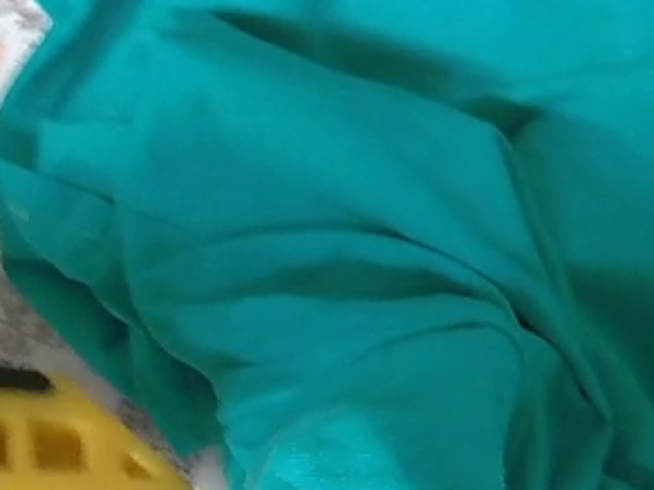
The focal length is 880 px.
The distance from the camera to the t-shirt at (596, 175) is 25.4 cm.
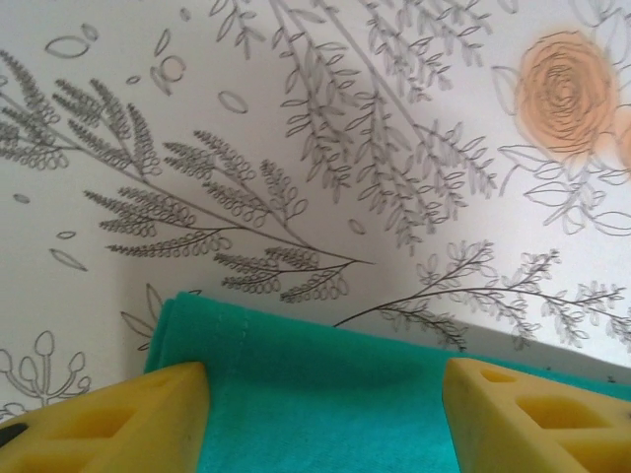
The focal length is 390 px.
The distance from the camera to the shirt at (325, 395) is 10.5 cm.
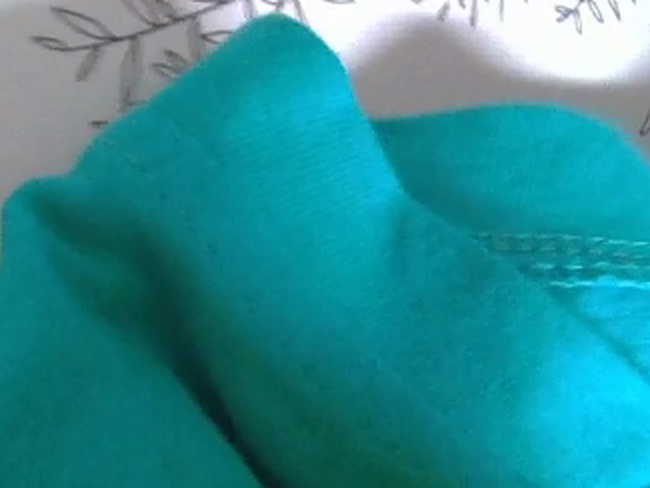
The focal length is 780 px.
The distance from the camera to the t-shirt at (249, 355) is 7.7 cm.
